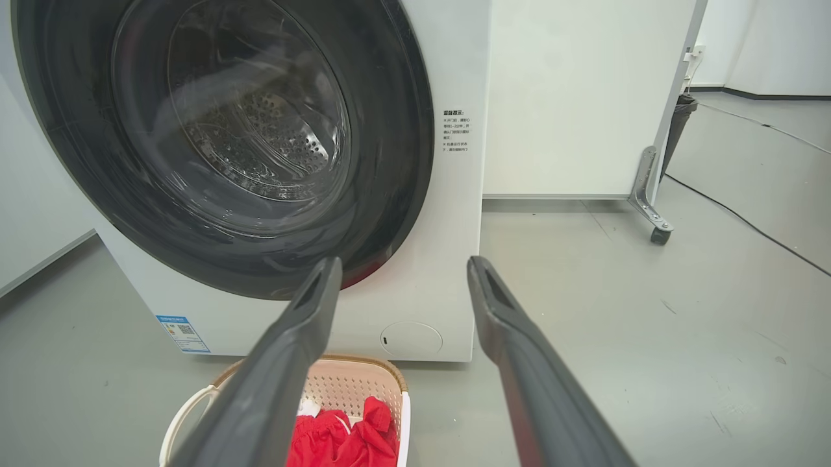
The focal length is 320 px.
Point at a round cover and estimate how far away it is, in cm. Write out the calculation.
Pixel: (410, 338)
Edges: (382, 341), (442, 341)
Size in the image = 442 - 382 = 60 px
True size ≈ 10.5 cm
Distance = focal length · true size / size in the image = 320 · 10.5 / 60 = 56.0 cm
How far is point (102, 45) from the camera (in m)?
0.332
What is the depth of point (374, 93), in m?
0.330
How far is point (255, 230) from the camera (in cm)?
45.0
